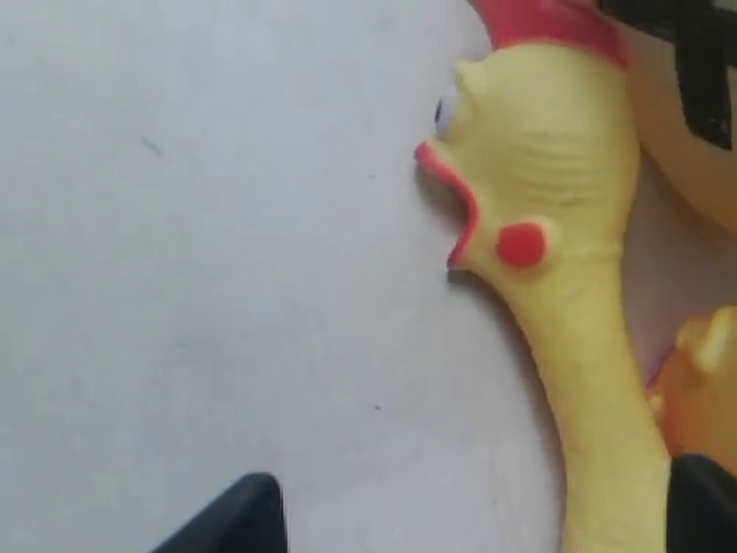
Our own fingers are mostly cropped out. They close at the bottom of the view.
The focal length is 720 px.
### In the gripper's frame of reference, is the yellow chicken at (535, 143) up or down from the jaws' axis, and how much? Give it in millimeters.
53 mm up.

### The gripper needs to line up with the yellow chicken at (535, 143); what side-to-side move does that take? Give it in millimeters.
15 mm to the right.

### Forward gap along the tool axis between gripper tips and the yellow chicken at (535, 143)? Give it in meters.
About 0.081 m.

